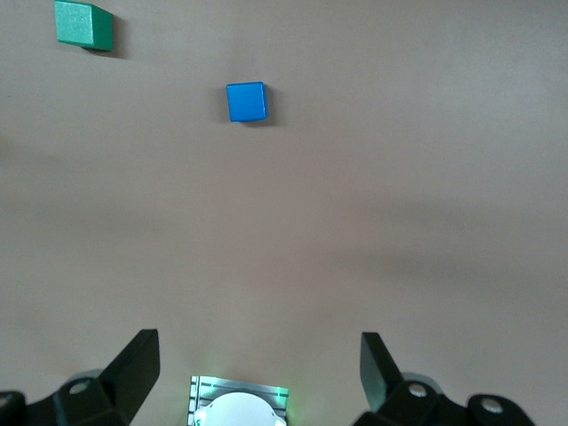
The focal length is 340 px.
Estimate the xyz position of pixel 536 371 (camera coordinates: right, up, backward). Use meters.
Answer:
(0.482, -0.303, -0.656)

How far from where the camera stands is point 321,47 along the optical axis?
0.491m

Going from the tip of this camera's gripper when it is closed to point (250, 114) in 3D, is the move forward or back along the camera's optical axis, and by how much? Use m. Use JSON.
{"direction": "forward", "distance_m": 0.310}

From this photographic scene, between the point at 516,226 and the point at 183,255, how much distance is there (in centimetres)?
56.5

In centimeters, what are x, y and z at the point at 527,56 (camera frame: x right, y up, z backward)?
(34.6, 22.7, -48.8)

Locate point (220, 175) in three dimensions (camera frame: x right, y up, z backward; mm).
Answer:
(-105, 63, -551)

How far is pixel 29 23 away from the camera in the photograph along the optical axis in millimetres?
488

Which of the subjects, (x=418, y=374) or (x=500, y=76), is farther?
(x=418, y=374)

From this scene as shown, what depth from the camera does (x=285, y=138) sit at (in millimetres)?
531

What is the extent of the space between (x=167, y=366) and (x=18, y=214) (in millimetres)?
383

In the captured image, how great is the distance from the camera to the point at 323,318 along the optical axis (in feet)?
2.063

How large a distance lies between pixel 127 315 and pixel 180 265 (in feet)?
0.500

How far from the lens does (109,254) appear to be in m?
0.598

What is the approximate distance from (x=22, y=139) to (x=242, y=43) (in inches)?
14.99

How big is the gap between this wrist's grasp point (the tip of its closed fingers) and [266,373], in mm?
567

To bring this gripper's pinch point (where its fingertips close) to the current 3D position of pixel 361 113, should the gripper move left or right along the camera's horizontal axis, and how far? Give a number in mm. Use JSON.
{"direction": "right", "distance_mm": 124}

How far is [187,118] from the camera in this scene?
52.5 centimetres

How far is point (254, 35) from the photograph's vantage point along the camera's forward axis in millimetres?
487

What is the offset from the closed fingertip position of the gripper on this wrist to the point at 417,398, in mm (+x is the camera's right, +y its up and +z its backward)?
(49, 6, 63)

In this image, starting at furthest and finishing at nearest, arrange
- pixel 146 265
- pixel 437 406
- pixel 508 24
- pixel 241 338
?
pixel 241 338
pixel 146 265
pixel 508 24
pixel 437 406

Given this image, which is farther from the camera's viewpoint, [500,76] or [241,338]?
[241,338]

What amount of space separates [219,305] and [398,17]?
543 millimetres

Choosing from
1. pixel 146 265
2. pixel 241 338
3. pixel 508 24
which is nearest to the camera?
pixel 508 24

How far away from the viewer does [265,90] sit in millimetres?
510

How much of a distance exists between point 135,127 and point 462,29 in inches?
19.74

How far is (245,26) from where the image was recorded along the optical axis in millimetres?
484
